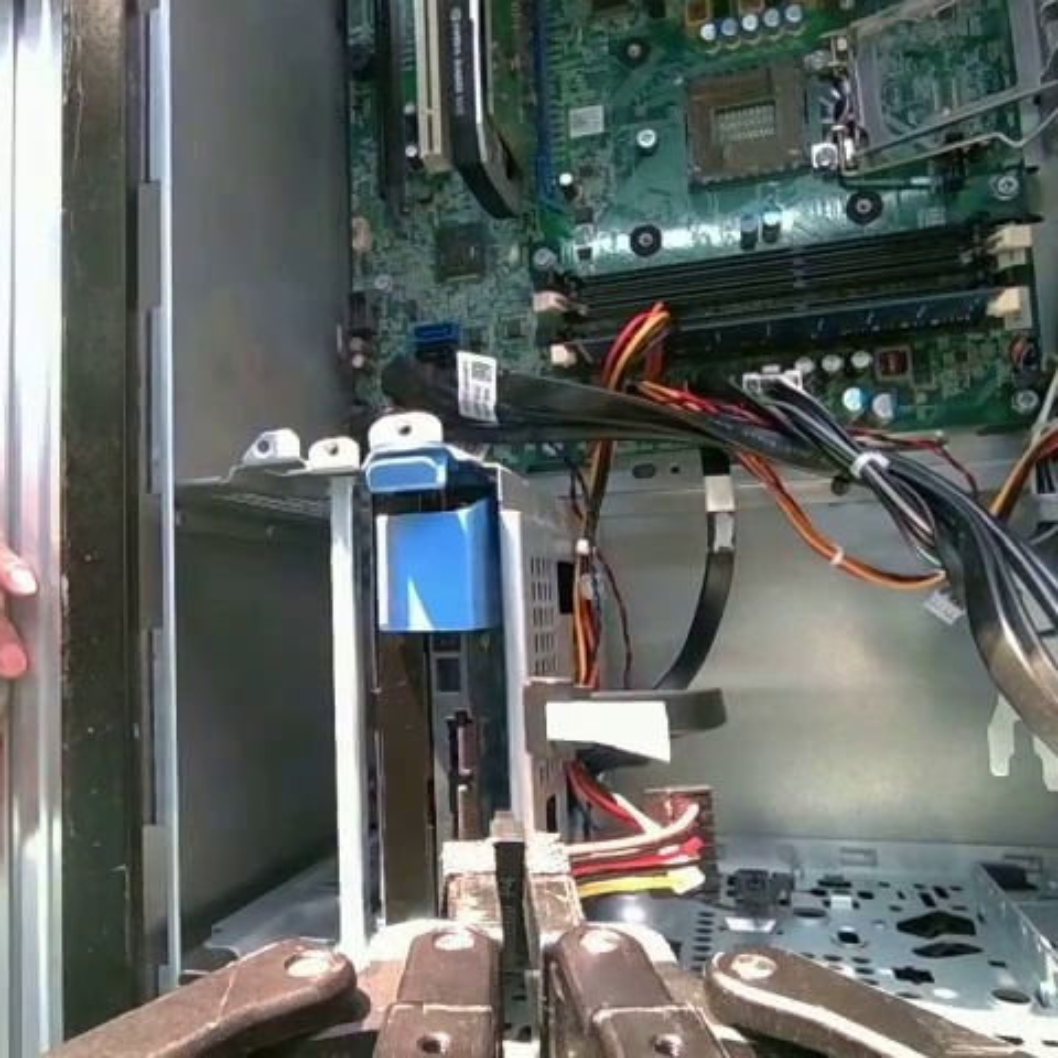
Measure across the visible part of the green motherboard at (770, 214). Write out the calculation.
True size ≈ 24.4 cm
Opposite edges: (353, 214), (1030, 214)
Size in the image = 1030 - 353 = 677 px
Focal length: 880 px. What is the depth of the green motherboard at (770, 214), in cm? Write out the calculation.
Depth = focal length · true size / size in the image = 880 · 24.4 / 677 = 31.7 cm
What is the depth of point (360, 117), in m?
0.36
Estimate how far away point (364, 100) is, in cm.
36.4
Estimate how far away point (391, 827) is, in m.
0.20
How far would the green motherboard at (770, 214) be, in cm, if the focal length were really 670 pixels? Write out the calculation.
Depth = focal length · true size / size in the image = 670 · 24.4 / 677 = 24.1 cm
